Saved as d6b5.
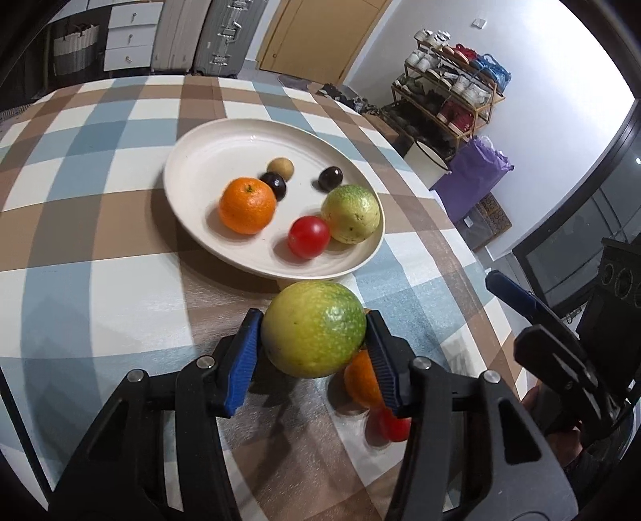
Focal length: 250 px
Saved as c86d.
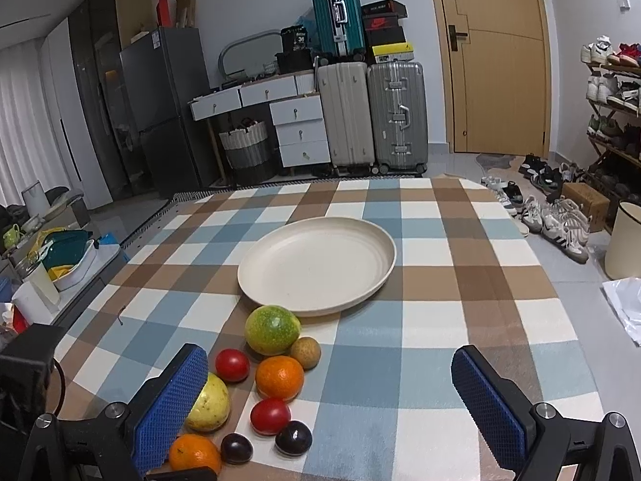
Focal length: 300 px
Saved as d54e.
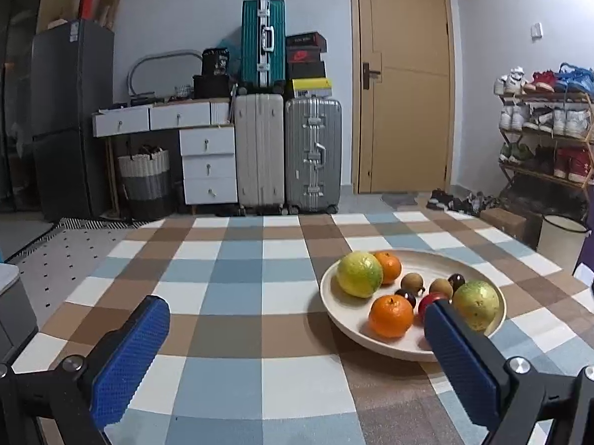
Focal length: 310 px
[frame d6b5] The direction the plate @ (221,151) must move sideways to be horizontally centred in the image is right.
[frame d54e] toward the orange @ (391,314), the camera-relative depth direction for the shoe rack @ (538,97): closer
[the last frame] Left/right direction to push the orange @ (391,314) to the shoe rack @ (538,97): right.
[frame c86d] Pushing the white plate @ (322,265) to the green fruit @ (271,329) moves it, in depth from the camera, closer
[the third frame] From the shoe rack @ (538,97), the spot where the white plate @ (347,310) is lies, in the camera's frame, 150.8 centimetres left, 85.5 centimetres down and 106.8 centimetres back.
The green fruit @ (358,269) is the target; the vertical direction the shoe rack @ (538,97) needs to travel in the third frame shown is down.
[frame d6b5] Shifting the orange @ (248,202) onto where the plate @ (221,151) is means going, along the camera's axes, 5.7 centimetres left, 7.9 centimetres up and 7.1 centimetres forward.
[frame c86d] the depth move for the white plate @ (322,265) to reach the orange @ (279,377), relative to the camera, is closer
